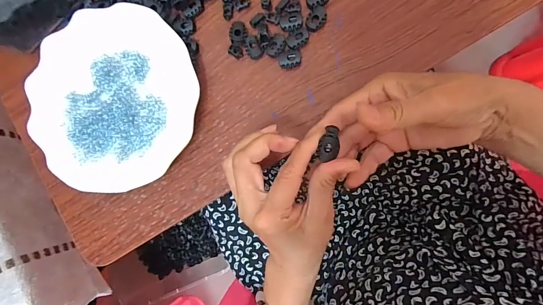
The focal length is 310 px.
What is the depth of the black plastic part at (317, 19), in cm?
30.3
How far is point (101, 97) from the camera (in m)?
0.31
